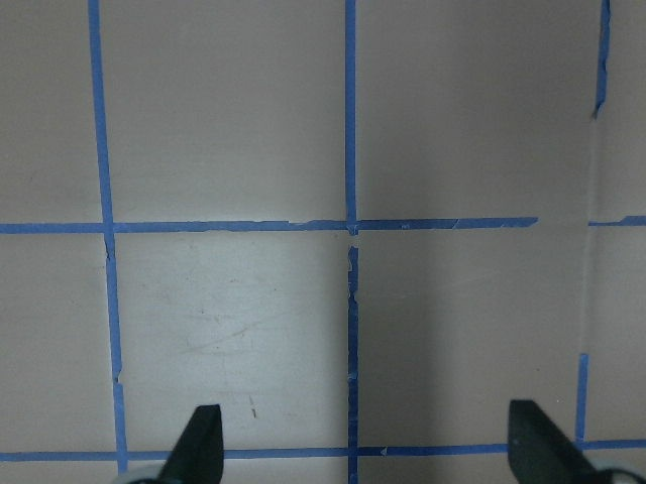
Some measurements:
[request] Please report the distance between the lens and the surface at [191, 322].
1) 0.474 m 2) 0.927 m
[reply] 1)
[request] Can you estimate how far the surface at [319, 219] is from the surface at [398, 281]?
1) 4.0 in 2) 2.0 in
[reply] 1)
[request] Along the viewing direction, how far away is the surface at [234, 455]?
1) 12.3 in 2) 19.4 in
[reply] 2)
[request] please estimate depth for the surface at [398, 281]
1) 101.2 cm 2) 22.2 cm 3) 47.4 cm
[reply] 3)
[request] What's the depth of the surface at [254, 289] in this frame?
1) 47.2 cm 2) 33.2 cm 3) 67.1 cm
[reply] 1)
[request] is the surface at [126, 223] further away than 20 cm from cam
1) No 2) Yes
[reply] 2)
